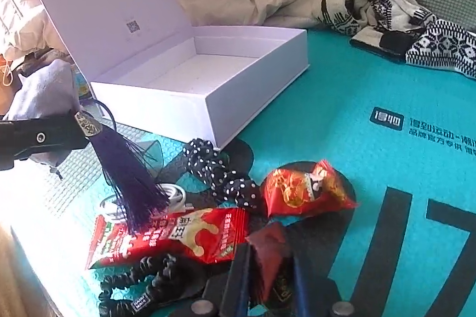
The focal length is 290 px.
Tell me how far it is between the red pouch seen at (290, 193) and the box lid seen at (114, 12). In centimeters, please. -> ~39.8 centimeters
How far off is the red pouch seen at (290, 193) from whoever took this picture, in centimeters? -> About 20.1 centimeters from the camera.
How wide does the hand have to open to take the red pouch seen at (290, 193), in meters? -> Probably around 0.032 meters.
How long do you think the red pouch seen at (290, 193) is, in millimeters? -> Best guess, 57 millimeters.
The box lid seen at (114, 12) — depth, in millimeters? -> It's about 341 millimeters away.
